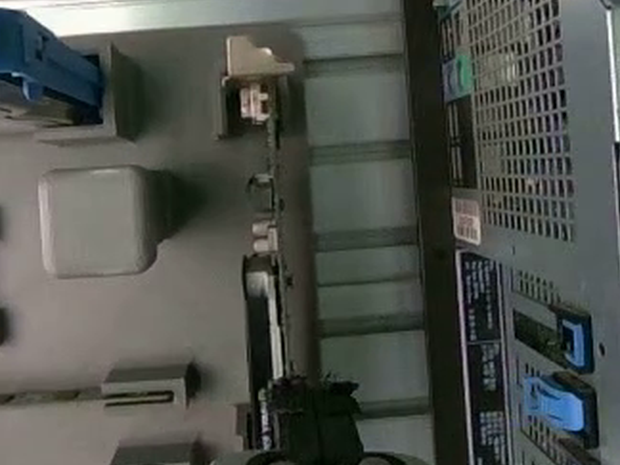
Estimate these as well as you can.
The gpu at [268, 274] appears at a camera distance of 0.269 metres.
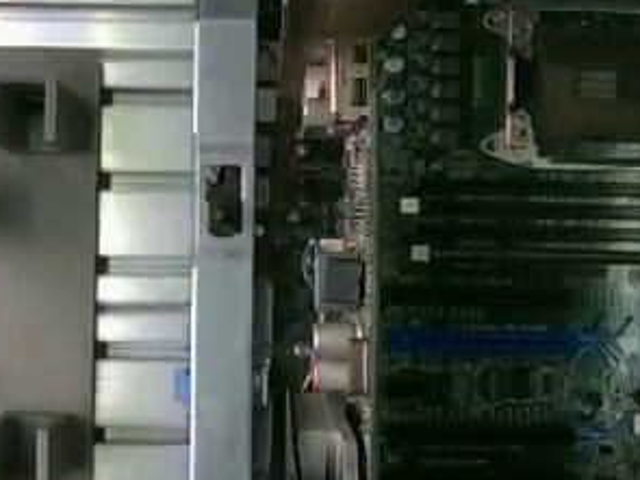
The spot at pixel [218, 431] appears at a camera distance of 0.230 metres.
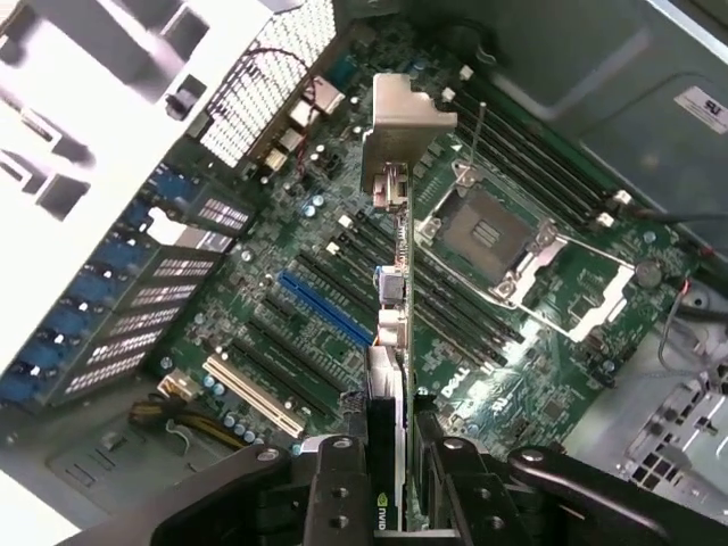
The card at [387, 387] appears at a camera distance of 0.145 metres.
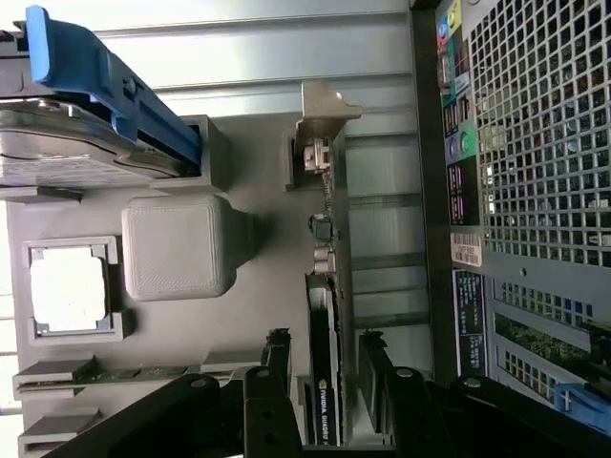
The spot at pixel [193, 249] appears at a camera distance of 0.101 metres.
